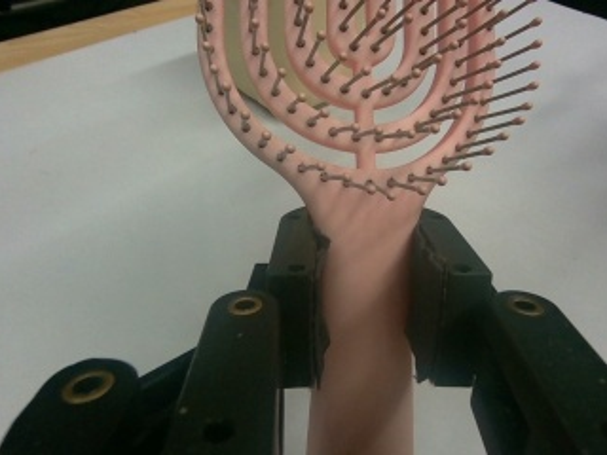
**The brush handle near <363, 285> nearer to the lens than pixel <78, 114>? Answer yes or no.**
Yes.

